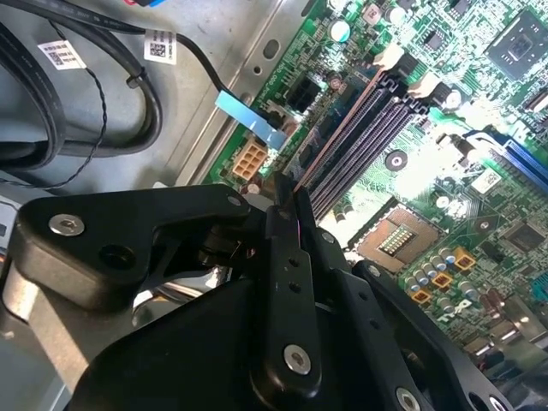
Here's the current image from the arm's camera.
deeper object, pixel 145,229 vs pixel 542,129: pixel 542,129
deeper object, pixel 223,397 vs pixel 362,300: pixel 362,300
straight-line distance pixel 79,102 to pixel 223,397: 17.6 centimeters
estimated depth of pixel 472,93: 16.3 centimeters
